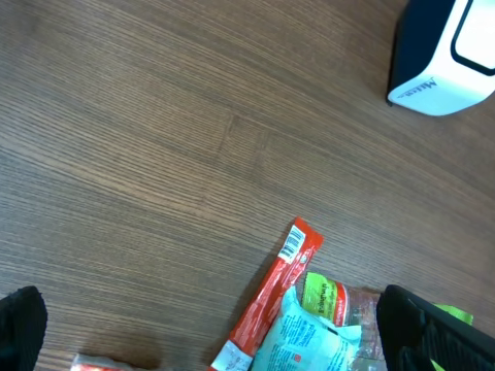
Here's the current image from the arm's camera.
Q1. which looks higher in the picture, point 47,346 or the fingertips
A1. The fingertips.

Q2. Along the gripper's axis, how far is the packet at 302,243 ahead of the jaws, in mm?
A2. 182 millimetres.

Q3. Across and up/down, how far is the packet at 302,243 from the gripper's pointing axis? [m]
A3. Right 0.083 metres / down 0.110 metres.

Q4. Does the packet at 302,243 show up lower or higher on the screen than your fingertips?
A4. Higher.

